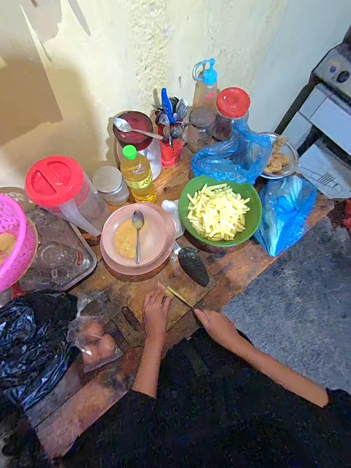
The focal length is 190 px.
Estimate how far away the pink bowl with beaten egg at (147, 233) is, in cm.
57.5
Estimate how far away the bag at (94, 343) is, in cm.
51.1
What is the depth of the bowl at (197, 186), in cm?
59.5
